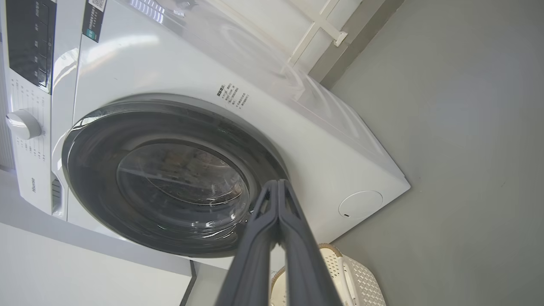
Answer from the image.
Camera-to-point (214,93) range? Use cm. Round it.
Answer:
about 33 cm
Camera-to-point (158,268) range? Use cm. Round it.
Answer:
about 151 cm
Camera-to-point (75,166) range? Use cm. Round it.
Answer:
about 37 cm
